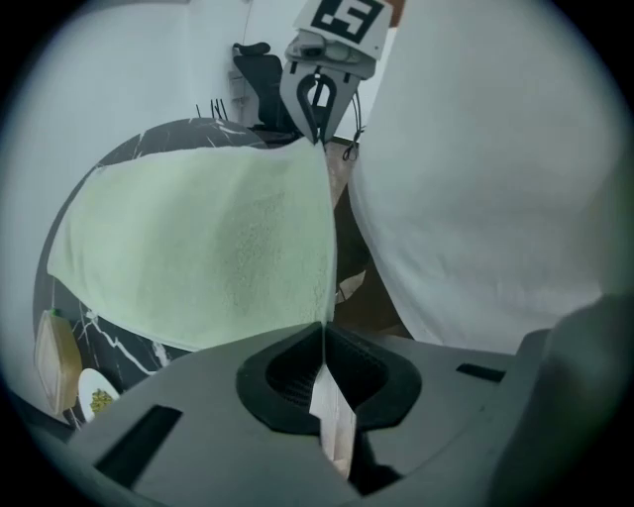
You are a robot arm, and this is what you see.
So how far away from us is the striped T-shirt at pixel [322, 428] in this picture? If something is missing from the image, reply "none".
none
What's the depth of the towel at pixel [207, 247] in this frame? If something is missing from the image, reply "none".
Approx. 5.8 inches.
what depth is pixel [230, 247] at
Approx. 5.9 inches.
